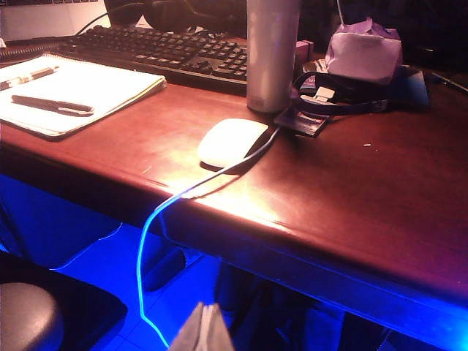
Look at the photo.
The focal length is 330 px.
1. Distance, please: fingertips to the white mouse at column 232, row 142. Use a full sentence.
The white mouse at column 232, row 142 is located 29cm from the end effector's fingertips.
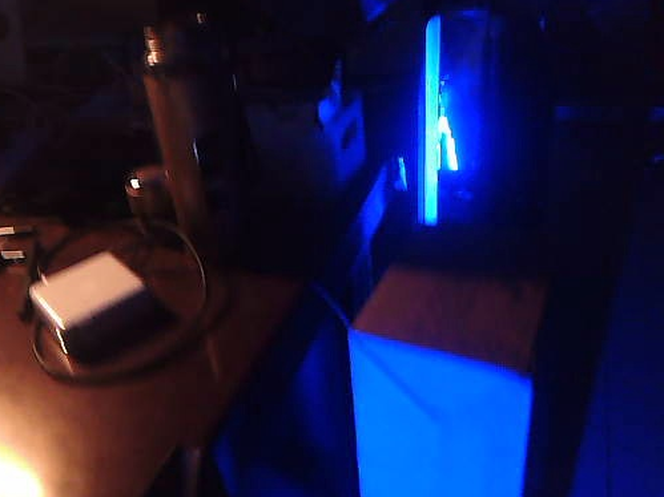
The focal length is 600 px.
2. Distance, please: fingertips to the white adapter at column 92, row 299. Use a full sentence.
The white adapter at column 92, row 299 is located 43cm from the end effector's fingertips.
